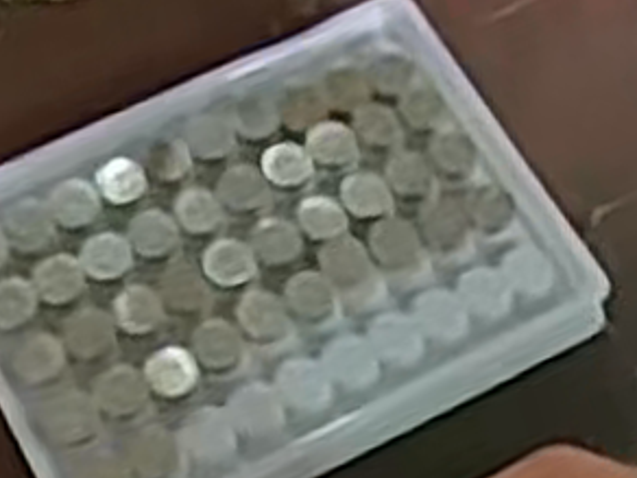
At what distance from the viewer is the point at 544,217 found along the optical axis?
1.273 ft

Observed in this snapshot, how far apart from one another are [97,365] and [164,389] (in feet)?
0.051

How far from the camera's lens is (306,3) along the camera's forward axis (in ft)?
1.439

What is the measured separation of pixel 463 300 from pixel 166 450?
7.4cm

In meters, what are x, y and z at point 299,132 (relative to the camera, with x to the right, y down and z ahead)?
(-0.004, -0.025, 0.392)

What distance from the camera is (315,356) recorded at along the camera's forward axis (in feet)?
1.218

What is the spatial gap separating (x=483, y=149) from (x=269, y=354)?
7.2cm

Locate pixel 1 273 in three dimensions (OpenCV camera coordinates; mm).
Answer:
(-70, 8, 376)

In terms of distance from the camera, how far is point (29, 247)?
379 millimetres

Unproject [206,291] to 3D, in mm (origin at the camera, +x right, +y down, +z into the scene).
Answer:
(-25, 12, 375)

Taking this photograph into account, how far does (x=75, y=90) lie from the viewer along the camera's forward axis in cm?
43.0

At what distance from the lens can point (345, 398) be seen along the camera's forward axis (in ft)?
1.210

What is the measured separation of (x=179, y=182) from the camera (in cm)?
38.7

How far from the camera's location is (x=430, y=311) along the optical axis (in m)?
0.378

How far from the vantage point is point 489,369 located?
1.236ft

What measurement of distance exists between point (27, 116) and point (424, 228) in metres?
0.109

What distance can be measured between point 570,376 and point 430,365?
39mm
